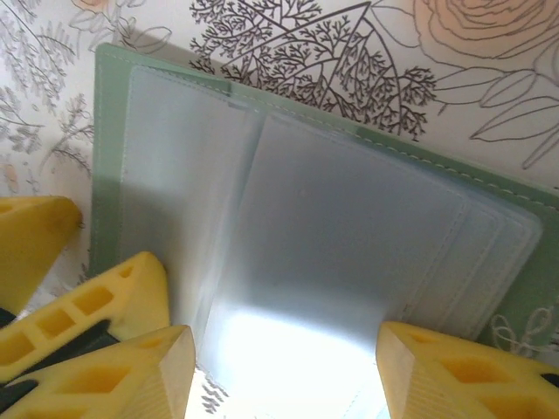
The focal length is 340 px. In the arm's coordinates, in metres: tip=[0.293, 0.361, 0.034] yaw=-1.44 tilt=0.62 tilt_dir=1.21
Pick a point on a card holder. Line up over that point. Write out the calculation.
Card holder: at (284, 226)
Where the gripper would land: (310, 318)
Offset right in the image ~ -0.008 m
Offset up in the image ~ 0.028 m
Image right, in the arm's axes = (cos(yaw), sin(yaw)) = (cos(-1.44), sin(-1.44)) = (0.130, -0.991)
Image up, in the arm's axes = (-sin(yaw), cos(yaw)) = (0.991, 0.130)
Move = offset right * image right + offset up * image up = -0.008 * (0.130, -0.991) + 0.028 * (0.991, 0.130) = (0.027, 0.012) m
Target = tip + move = (0.293, 0.361) + (0.027, 0.012) = (0.320, 0.373) m
Length of the move = sqrt(0.027**2 + 0.012**2) = 0.030 m
Lined up already (within 0.02 m)? 0.030 >= 0.02, so no
